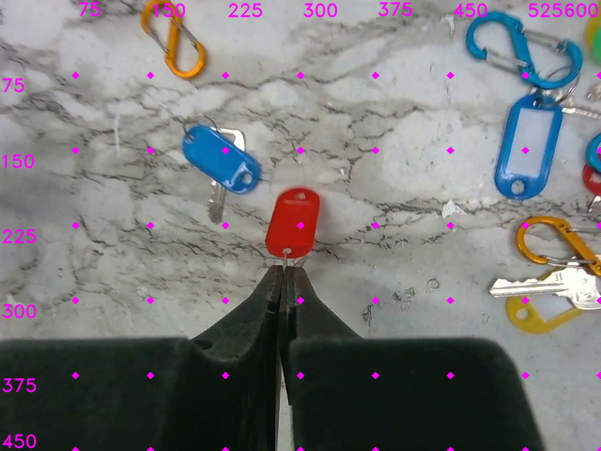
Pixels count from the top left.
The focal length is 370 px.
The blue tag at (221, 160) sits 20cm from the camera.
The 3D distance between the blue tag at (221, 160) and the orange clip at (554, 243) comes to 17cm.
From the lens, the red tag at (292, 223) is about 17cm away.
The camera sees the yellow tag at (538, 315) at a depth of 17cm.
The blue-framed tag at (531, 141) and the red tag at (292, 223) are 12cm apart.
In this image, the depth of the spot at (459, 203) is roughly 18cm.
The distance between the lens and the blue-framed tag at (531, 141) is 17cm.
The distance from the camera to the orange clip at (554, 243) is 17cm.
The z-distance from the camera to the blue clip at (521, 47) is 17cm.
